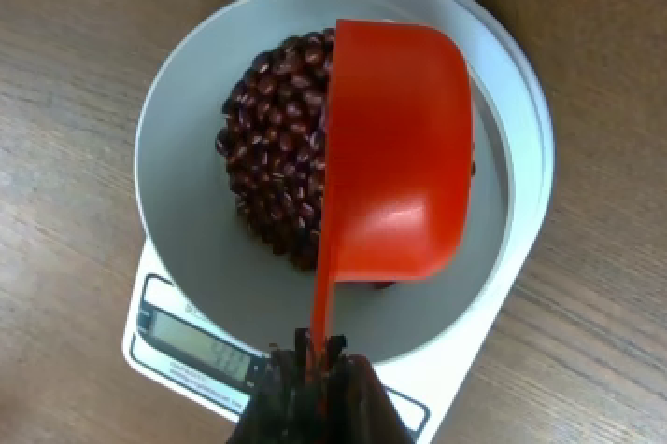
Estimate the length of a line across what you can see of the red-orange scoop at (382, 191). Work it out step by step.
Actual size ≈ 2.7 cm
Endpoints: (325, 187), (468, 197)
Size in pixels = √((468 − 325)² + (197 − 187)²) = 143 px
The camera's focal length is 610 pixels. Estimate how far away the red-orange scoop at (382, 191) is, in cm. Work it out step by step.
Depth = focal length × actual size ÷ size in pixels = 610 × 2.7 ÷ 143 = 11.5 cm
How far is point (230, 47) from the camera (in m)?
0.201
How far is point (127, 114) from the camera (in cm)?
29.3
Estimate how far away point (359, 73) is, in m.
0.114
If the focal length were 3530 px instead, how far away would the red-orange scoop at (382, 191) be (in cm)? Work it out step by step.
Depth = focal length × actual size ÷ size in pixels = 3530 × 2.7 ÷ 143 = 66.7 cm
